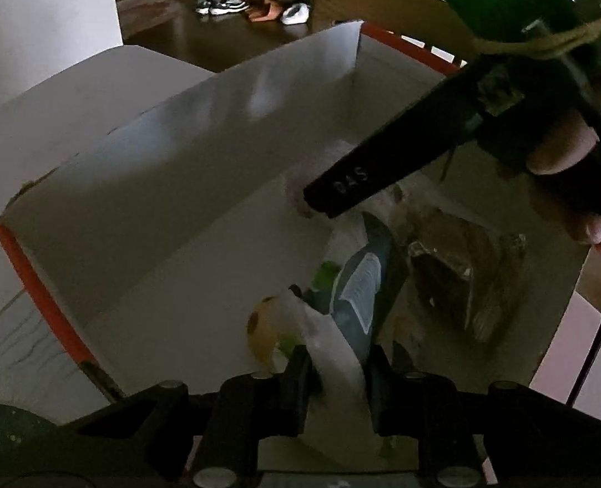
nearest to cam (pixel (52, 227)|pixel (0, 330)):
Pixel (52, 227)
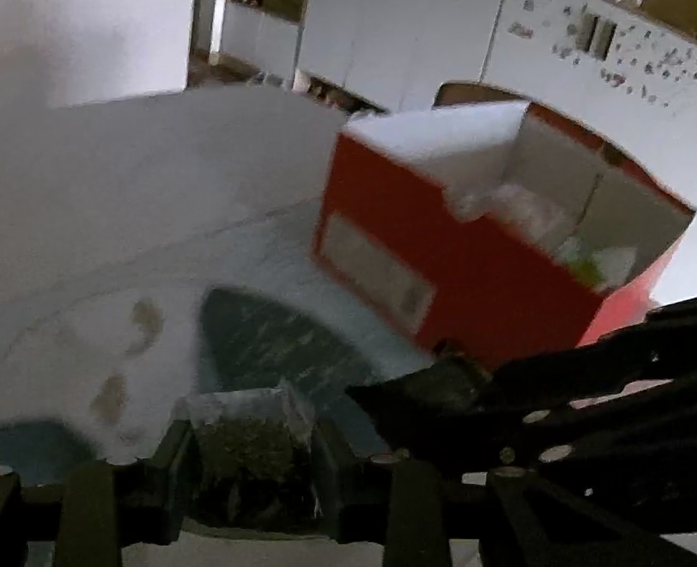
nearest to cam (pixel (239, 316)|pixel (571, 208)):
Pixel (239, 316)
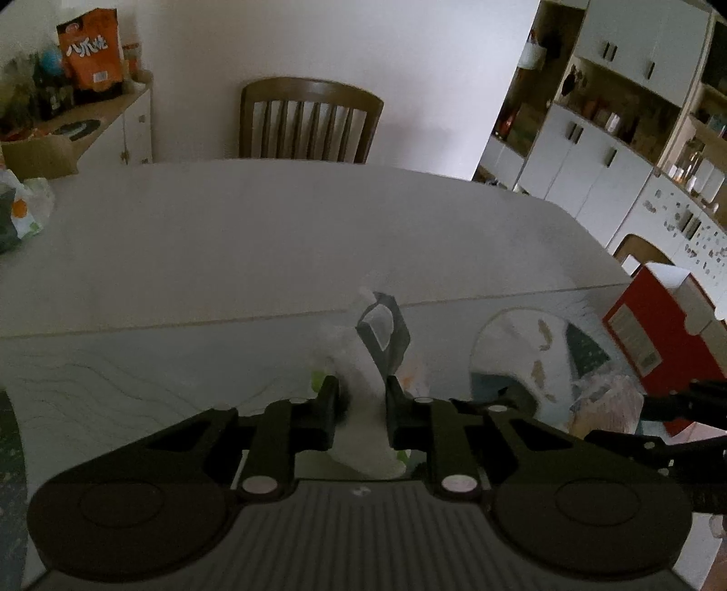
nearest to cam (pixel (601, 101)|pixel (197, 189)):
Pixel (197, 189)
